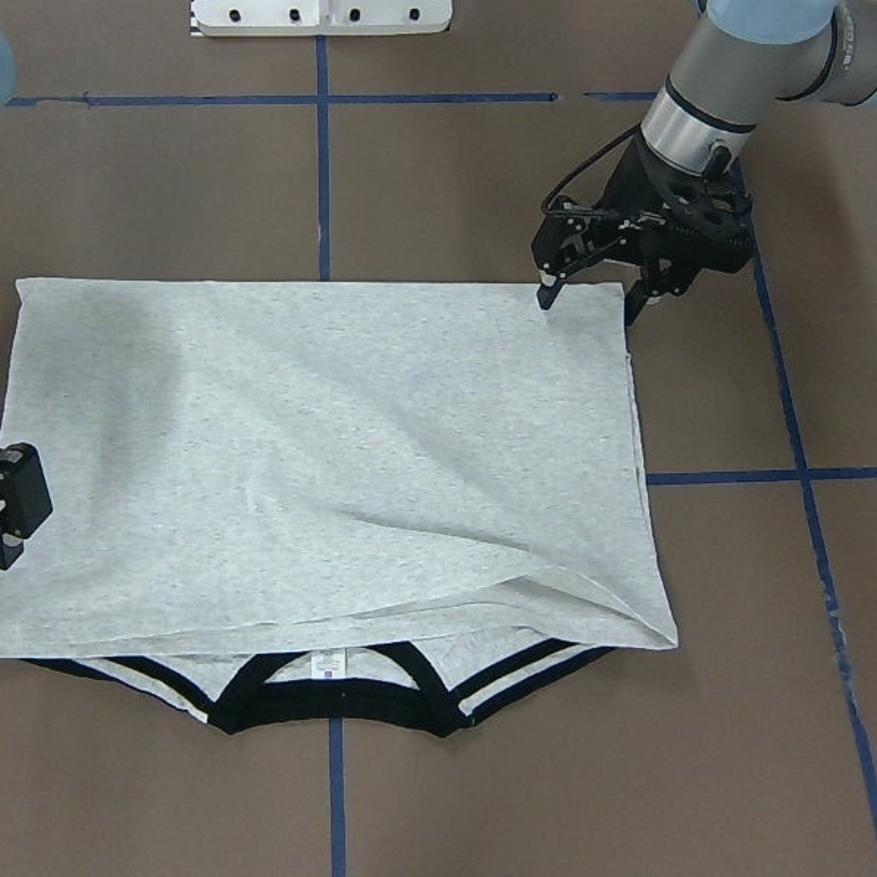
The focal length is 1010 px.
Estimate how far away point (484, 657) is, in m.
0.779
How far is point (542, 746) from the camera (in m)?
0.757
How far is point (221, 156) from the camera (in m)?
0.967
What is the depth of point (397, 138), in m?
0.982
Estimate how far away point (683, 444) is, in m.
0.863
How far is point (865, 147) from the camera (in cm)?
100.9
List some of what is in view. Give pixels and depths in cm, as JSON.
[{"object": "grey cartoon print t-shirt", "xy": [279, 504], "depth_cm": 80.9}]
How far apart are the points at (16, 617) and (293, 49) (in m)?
0.599
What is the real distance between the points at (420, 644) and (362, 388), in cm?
21.4
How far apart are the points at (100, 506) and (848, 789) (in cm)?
60.8
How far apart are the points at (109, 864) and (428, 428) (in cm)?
39.9
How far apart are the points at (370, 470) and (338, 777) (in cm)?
23.5
